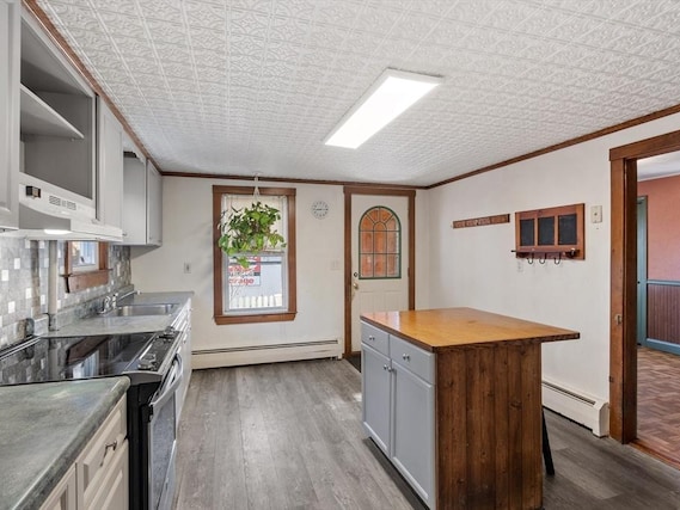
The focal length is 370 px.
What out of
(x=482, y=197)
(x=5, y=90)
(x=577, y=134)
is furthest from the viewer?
(x=482, y=197)

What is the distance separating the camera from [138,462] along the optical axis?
144cm

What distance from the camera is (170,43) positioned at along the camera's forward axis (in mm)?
1597

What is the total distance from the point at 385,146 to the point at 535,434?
7.58ft

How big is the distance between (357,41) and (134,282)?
3.56m

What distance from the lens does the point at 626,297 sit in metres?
2.63

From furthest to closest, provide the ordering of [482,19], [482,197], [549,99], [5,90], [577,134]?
[482,197]
[577,134]
[549,99]
[482,19]
[5,90]

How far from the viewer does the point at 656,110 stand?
2.40 meters

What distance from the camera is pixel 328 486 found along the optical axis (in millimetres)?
2126

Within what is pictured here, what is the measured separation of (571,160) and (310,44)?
2470 millimetres

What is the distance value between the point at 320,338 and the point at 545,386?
2.45 metres

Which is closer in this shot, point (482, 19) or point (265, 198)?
point (482, 19)

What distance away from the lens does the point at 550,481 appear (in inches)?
85.3

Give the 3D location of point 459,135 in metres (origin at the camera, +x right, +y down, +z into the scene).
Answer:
(0.93, -0.93, 2.90)

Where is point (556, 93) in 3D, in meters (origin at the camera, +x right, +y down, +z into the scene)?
(1.24, -0.93, 2.14)

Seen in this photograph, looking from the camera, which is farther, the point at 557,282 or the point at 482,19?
the point at 557,282

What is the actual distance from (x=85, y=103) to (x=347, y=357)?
3.73 m

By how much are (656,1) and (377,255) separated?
372 centimetres

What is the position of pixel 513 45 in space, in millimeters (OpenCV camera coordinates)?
(763, -923, 1644)

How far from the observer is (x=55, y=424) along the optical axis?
99 centimetres

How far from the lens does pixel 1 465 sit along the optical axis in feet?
2.59

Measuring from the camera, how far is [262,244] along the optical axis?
3974mm
